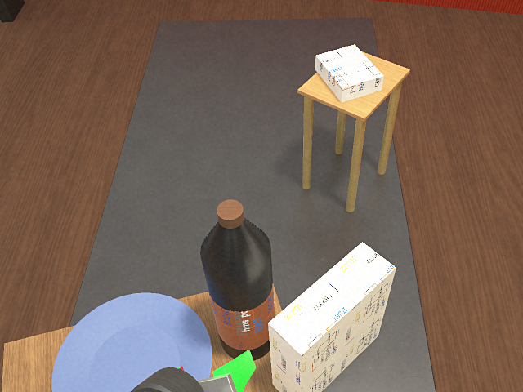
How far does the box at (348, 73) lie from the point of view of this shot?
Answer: 83.0 centimetres
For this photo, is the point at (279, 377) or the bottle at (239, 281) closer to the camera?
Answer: The bottle at (239, 281)
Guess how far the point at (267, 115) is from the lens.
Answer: 118.0 centimetres
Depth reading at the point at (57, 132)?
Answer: 259.4 centimetres
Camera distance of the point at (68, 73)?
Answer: 290.0 centimetres
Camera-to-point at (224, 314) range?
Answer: 71.5 centimetres
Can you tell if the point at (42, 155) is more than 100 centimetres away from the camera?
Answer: Yes
